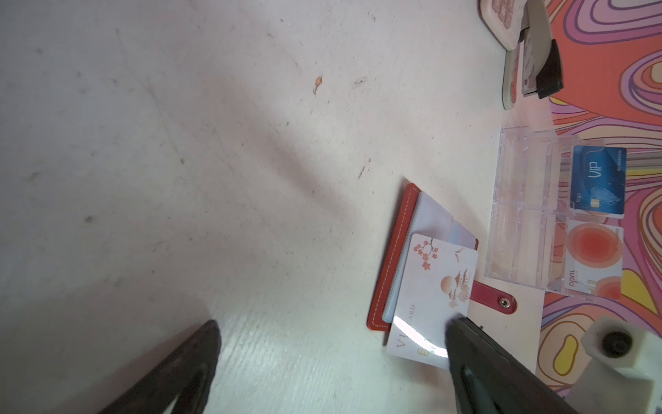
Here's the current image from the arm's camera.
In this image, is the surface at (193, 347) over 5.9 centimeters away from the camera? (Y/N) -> Y.
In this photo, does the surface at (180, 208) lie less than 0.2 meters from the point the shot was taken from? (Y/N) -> Y.
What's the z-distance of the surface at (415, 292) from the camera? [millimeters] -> Around 167 millimeters.
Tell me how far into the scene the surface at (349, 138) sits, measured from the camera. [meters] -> Around 0.145 meters.
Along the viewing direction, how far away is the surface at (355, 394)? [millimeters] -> Around 157 millimeters.
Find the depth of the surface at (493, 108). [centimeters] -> Around 31.1 centimeters.
